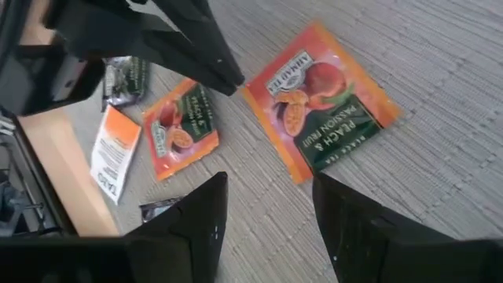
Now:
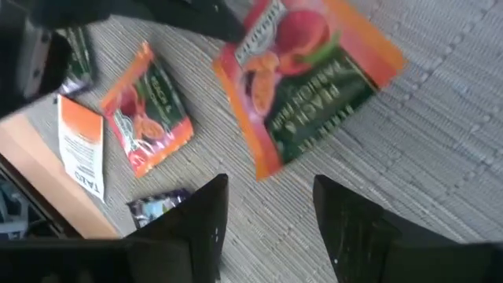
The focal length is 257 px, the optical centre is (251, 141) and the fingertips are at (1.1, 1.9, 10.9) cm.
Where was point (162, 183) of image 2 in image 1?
[177, 188]
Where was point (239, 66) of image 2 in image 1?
[271, 96]
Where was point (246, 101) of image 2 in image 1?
[277, 124]
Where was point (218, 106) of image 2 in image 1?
[242, 124]
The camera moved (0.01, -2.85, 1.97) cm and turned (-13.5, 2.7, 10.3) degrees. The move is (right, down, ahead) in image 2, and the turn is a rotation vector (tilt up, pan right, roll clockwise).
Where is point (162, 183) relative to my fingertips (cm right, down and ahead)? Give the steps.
In image 1: (177, 188)
Lens distortion: small
With the camera's turn undone = (177, 188) rotated by (13.5, -2.7, -10.3) degrees = (170, 141)
Disparity in y = 141 − 183 = -42 px
Pixels from centre = 141 − 141 = 0 px
Depth = (focal length × move down − pixels from centre × move ahead) / disparity = (257 × (-2.85) − 0 × 1.97) / (-42) = (-732.45 − 0) / (-42) = -732.45 / (-42) = 17.4 cm
Right of the camera = (x − centre x) × depth / focal length = (162 − 251) × 17.4 / 257 = -6.0 cm
Down from the camera = (y − centre y) × depth / focal length = (183 − 141) × 17.4 / 257 = 2.8 cm
From the fingertips = (right, down, depth) − fingertips = (-6.0, 2.8, 17.4) − (1.1, 1.9, 10.9) = (-7.1, 0.9, 6.5) cm
Between the fingers? no
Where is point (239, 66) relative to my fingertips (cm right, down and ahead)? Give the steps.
In image 1: (271, 96)
Lens distortion: small
With the camera's turn undone = (271, 96) rotated by (13.5, -2.7, -10.3) degrees = (245, 28)
Disparity in y = 28 − 66 = -38 px
Pixels from centre = 28 − 141 = -113 px
Depth = (focal length × move down − pixels from centre × move ahead) / disparity = (257 × (-2.85) − (-113) × 1.97) / (-38) = (-732.45 − (-222.61)) / (-38) = -509.84 / (-38) = 13.4 cm
Right of the camera = (x − centre x) × depth / focal length = (239 − 251) × 13.4 / 257 = -0.6 cm
Down from the camera = (y − centre y) × depth / focal length = (66 − 141) × 13.4 / 257 = -3.9 cm
From the fingertips = (right, down, depth) − fingertips = (-0.6, -3.9, 13.4) − (1.1, 1.9, 10.9) = (-1.7, -5.8, 2.5) cm
Between the fingers? no
